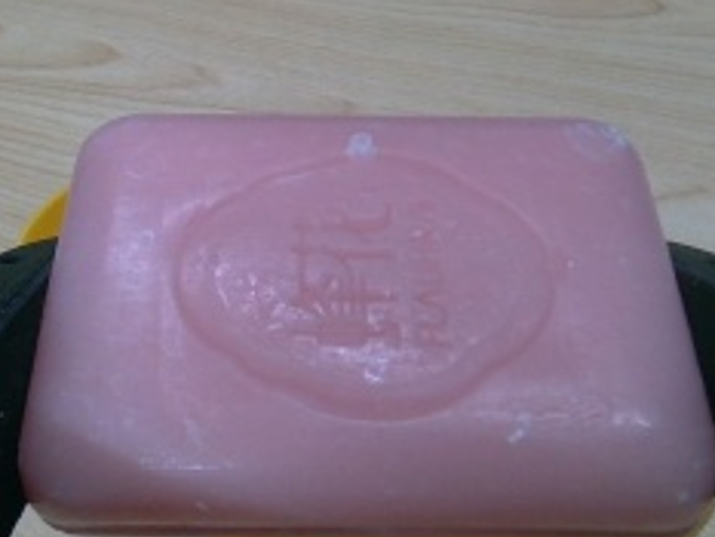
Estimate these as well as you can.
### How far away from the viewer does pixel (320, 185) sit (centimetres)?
8.1 cm

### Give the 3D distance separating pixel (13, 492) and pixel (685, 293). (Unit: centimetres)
8.2 cm

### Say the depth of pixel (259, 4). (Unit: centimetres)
22.0 cm

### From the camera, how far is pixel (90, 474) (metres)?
0.067 m

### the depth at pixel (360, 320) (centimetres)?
7.4 cm

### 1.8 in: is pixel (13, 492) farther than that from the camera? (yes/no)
yes

